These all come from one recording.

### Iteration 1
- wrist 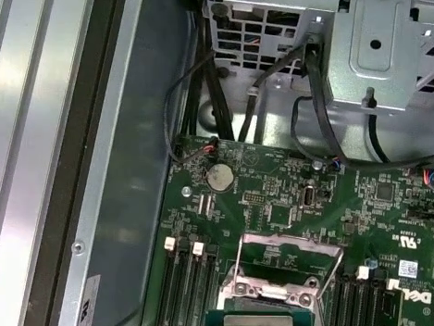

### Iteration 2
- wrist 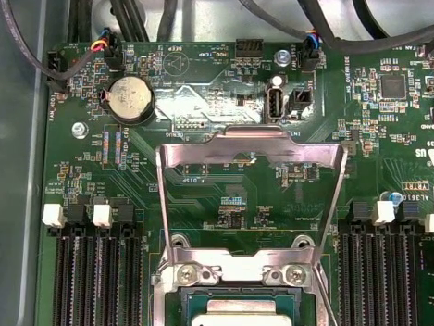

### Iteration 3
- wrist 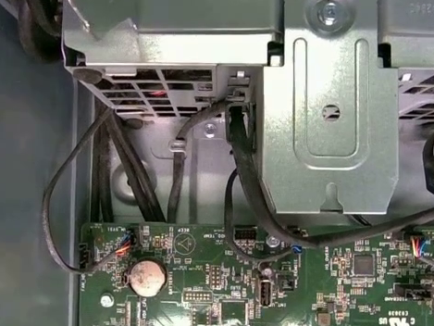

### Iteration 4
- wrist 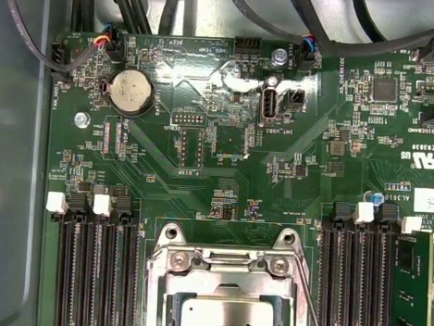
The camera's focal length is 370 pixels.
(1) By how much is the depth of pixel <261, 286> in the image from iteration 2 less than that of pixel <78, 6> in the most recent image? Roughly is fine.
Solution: 44 millimetres
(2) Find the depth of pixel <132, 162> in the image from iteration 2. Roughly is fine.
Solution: about 168 millimetres
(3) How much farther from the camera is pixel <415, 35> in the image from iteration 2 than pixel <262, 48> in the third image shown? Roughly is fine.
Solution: 37 millimetres
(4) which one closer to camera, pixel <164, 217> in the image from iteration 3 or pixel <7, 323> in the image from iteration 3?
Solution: pixel <7, 323> in the image from iteration 3
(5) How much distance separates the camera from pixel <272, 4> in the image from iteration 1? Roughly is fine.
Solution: about 208 millimetres
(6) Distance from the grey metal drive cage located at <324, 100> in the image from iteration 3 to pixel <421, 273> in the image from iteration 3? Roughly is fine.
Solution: about 137 millimetres
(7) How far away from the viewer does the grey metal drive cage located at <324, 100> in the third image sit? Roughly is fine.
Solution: about 131 millimetres
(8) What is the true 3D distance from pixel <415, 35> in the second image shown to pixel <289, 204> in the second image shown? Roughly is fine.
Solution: about 97 millimetres
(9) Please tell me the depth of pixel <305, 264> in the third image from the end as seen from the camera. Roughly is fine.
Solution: about 156 millimetres
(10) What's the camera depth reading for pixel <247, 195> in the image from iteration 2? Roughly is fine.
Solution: about 165 millimetres
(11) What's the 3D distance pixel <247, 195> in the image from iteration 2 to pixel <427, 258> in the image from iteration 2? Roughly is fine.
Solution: about 79 millimetres
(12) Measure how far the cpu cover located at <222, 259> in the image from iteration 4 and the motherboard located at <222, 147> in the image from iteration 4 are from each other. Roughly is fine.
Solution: about 53 millimetres
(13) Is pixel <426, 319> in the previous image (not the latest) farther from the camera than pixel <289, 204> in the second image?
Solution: yes
